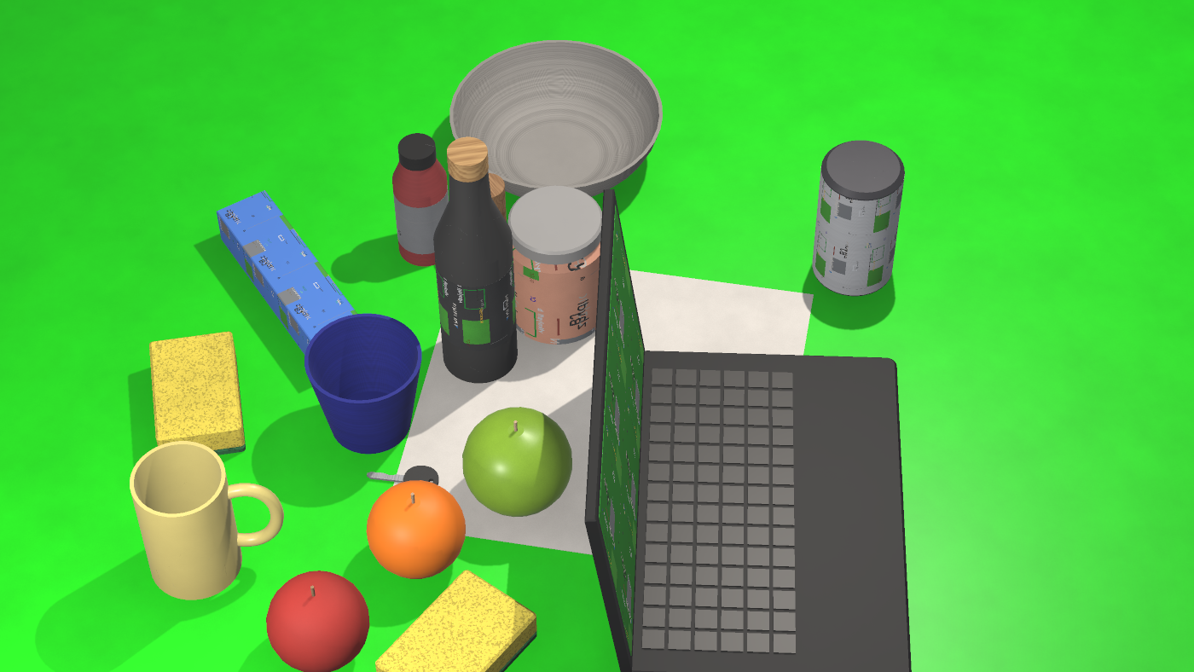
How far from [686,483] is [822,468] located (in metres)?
0.106

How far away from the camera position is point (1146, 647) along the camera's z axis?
1.775 metres

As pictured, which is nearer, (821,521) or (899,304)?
(821,521)

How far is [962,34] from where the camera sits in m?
2.203

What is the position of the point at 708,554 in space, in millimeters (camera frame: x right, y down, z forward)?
(83, 163, 1815)

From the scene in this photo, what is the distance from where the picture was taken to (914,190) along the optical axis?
6.812 ft

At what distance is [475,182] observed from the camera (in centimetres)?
178.9

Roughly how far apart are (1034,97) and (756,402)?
17.38 inches

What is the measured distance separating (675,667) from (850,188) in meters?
0.413

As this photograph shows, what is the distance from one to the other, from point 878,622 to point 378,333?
0.446 metres

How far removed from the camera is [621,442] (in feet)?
5.775

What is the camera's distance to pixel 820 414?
1.903 meters

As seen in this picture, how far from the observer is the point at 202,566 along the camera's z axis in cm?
177.9

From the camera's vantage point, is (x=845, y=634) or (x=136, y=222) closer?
(x=845, y=634)

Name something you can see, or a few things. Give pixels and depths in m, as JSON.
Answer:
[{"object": "mug", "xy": [202, 534], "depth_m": 1.752}, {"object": "bottle", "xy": [419, 198], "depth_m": 1.960}]

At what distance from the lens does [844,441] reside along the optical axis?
1.885 meters

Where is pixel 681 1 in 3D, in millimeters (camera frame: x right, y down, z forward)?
(78, -307, 2234)

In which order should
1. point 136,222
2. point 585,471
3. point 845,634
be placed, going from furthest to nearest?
point 136,222 > point 585,471 > point 845,634
